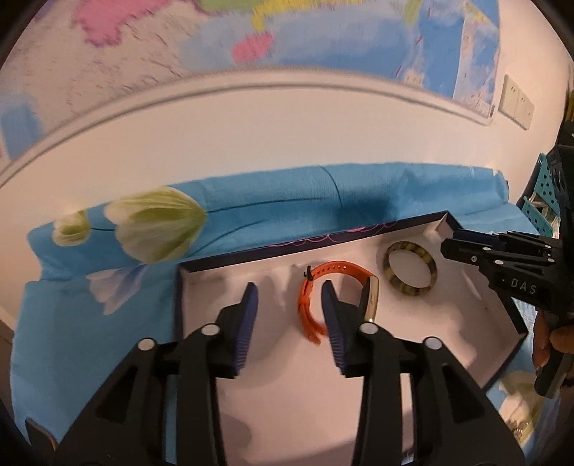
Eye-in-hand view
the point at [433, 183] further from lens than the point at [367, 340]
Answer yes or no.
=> yes
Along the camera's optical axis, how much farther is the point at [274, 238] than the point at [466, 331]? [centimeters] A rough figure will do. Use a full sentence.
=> Compared with the point at [466, 331], the point at [274, 238] is farther from the lens by 11cm.
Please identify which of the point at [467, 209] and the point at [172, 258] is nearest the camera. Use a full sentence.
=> Between the point at [467, 209] and the point at [172, 258], the one closer to the camera is the point at [172, 258].
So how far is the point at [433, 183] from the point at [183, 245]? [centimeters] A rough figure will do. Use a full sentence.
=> The point at [433, 183] and the point at [183, 245] are 36cm apart.
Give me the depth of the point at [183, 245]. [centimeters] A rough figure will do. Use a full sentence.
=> The range from the camera to the point at [183, 245] is 24cm.
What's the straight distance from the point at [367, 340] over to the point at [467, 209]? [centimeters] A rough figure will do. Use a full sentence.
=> Measured in 3D, the distance from the point at [367, 340] to the point at [467, 209] is 34cm.
